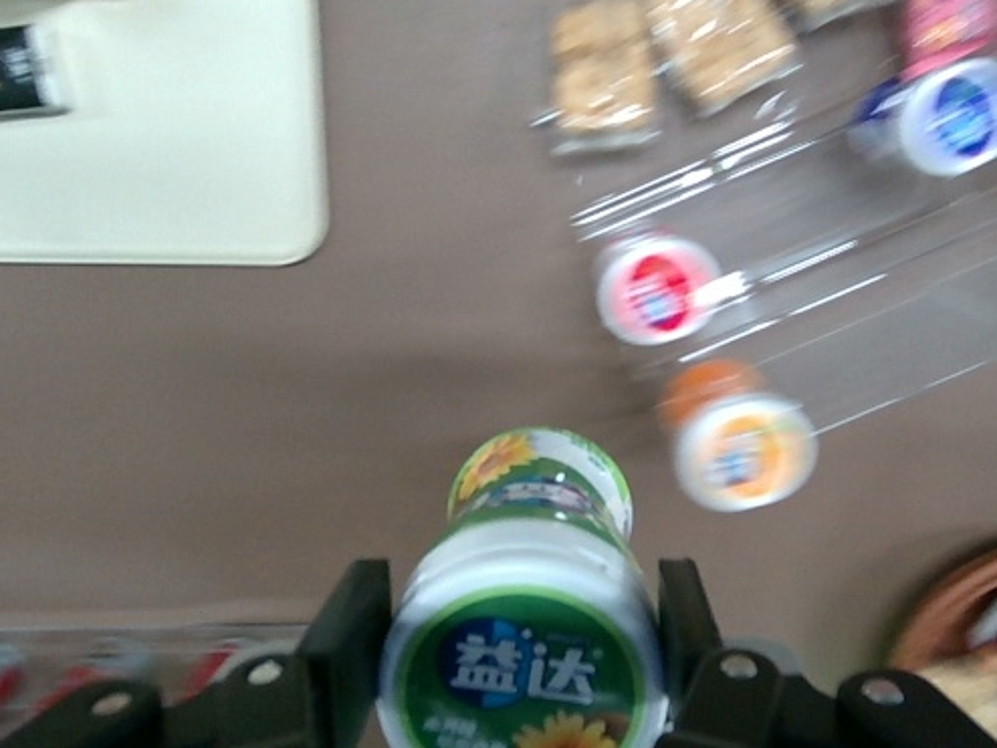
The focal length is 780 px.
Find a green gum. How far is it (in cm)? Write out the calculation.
Pixel: (521, 670)
Endpoints: (396, 616), (650, 616)
Size in the image = 650 − 396 = 254 px
Real size ≈ 4.5 cm
Depth = focal length × real size / size in the image = 780 × 4.5 / 254 = 13.8 cm
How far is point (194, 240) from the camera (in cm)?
56.4
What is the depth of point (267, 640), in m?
0.625
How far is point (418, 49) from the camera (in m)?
0.545
